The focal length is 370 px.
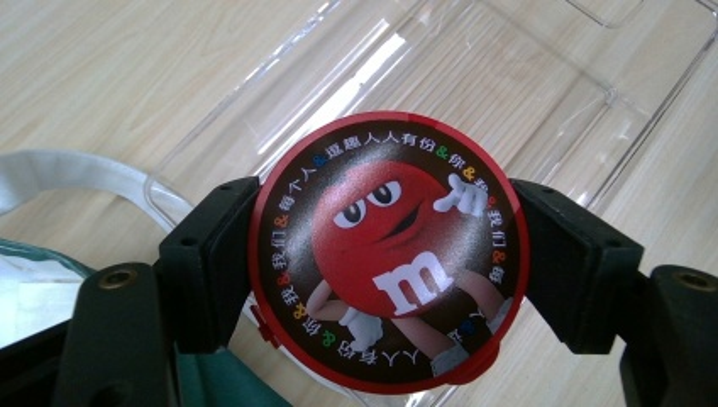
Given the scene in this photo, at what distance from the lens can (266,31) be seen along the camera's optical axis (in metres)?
0.27

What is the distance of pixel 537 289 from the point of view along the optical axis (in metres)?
0.09

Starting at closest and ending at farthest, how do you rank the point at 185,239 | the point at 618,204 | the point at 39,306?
the point at 185,239
the point at 39,306
the point at 618,204

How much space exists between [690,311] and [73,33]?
36.5 centimetres

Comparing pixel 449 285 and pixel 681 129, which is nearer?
pixel 449 285

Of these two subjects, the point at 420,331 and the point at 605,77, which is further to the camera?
the point at 605,77

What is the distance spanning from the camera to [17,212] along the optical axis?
0.784ft

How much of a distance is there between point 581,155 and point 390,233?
228mm

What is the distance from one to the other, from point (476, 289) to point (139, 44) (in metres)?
0.30

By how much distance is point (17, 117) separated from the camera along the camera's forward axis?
0.26 m

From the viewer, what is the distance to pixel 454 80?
0.26 m

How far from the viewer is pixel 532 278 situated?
87 millimetres

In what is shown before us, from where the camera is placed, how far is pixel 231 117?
0.26m

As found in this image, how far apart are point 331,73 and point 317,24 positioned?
42 millimetres

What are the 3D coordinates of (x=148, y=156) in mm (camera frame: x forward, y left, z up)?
(249, 144, 32)

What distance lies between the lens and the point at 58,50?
0.27 metres

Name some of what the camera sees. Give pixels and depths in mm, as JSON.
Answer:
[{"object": "red candy tin", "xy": [388, 251], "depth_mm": 80}]

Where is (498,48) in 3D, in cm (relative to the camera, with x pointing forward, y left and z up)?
(26.7, -10.2, 11.3)
